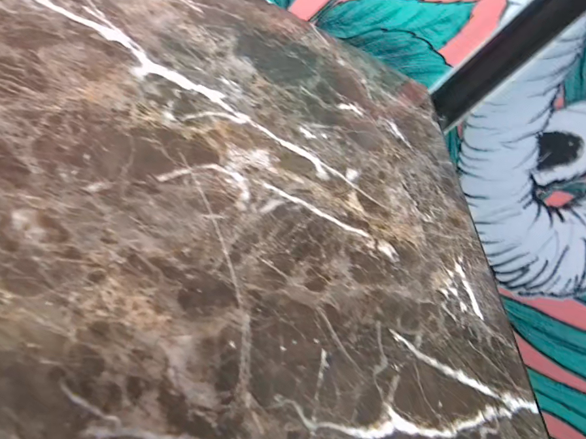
Is distance camera to pixel (578, 9) smaller than 20 centimetres?
=> Nope
whats closer to the camera pixel (14, 129) or pixel (18, 372)
=> pixel (18, 372)
Of pixel (231, 237) and pixel (490, 54), which has the smaller depth?
=> pixel (231, 237)
the depth at pixel (520, 164), in cm?
=> 46.6
